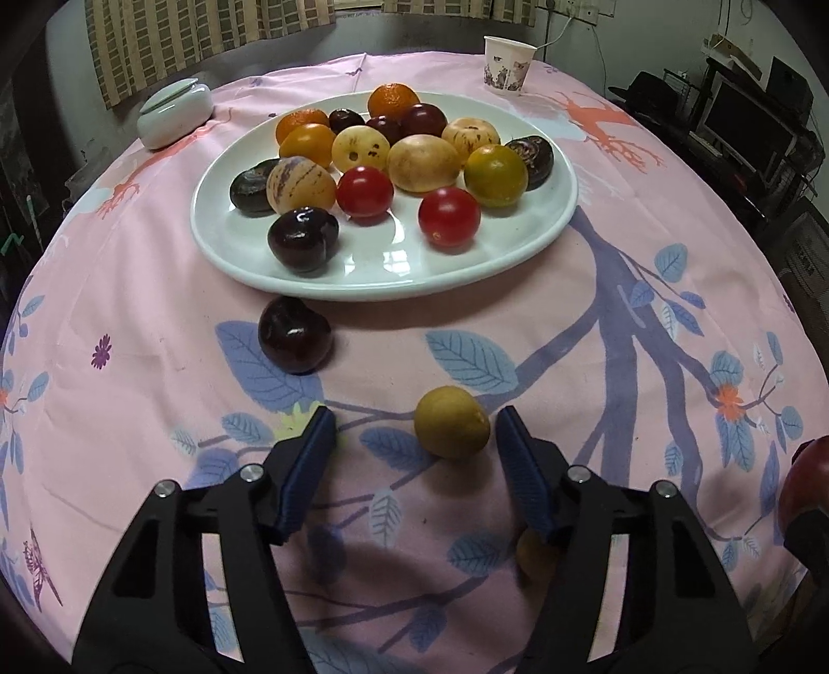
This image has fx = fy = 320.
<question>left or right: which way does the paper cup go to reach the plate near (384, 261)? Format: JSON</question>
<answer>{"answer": "left"}</answer>
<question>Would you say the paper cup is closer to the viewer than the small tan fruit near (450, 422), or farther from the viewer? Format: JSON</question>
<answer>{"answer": "farther"}</answer>
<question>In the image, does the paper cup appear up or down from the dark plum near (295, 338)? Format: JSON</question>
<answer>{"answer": "up"}</answer>
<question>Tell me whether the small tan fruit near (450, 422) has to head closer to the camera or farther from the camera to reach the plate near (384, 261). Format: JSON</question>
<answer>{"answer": "farther"}</answer>
